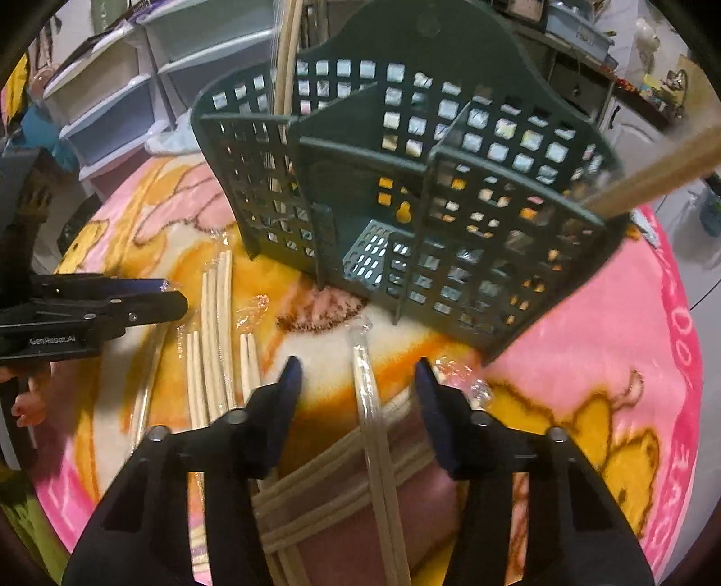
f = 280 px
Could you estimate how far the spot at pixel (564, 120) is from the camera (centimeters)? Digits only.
8.0
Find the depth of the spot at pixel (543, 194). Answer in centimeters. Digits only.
6.0
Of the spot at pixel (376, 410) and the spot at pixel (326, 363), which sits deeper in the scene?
spot at pixel (326, 363)
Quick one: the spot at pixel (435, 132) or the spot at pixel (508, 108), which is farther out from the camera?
spot at pixel (435, 132)
